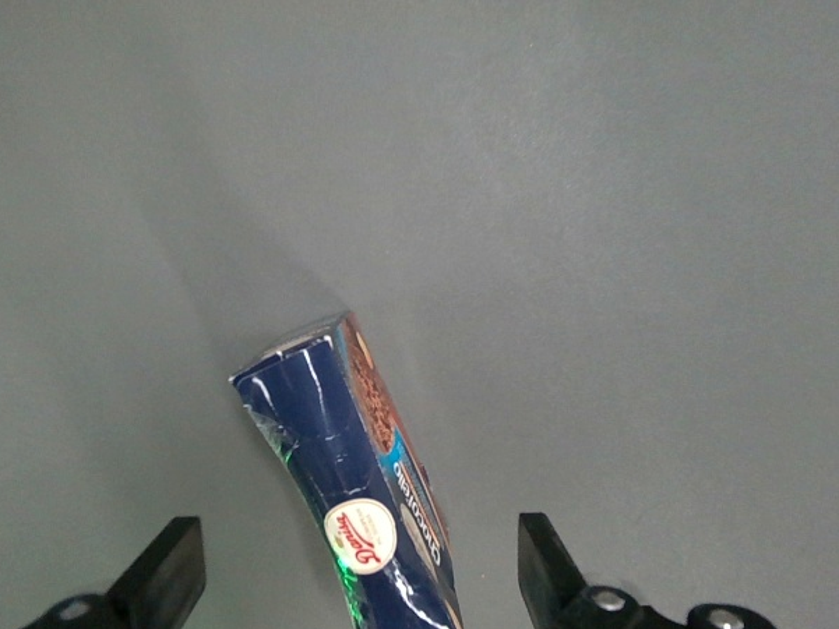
<question>how far ahead of the gripper tips is the cookie box at (359,497) along its axis</question>
<answer>38 mm.</answer>
